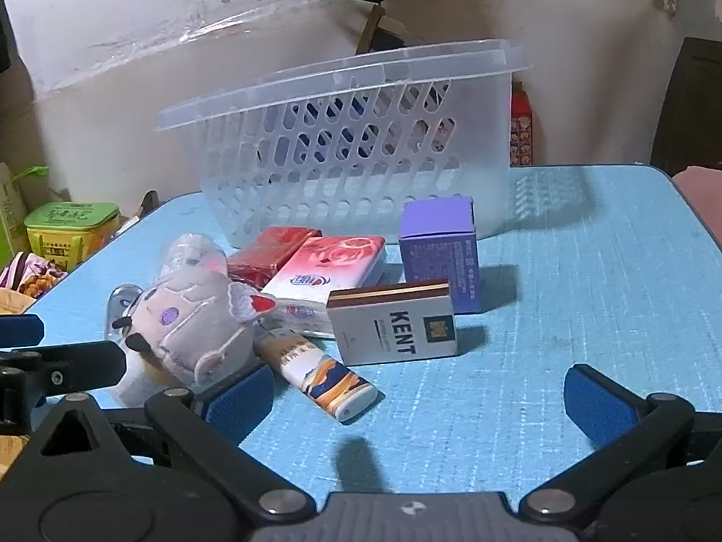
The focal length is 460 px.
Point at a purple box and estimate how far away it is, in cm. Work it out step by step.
Pixel: (440, 253)
Endpoints: (401, 260), (477, 252)
Span in pixels = sqrt((477 - 401)^2 + (260 - 252)^2) = 76 px
Real span: about 3.7 cm
Distance = focal length * real span / span in pixels = 460 * 3.7 / 76 = 22.4 cm
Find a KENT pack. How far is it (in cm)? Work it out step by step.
Pixel: (392, 328)
Endpoints: (333, 330), (453, 317)
Span in pixels = sqrt((453 - 333)^2 + (330 - 317)^2) = 121 px
Real span: about 5.5 cm
Distance = focal length * real span / span in pixels = 460 * 5.5 / 121 = 20.9 cm
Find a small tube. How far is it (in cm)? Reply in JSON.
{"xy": [321, 375], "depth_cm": 19.6}
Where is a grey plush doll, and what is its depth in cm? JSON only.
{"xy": [192, 328], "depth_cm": 18.0}
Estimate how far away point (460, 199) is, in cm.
24.0
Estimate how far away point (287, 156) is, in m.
0.295
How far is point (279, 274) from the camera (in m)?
0.246
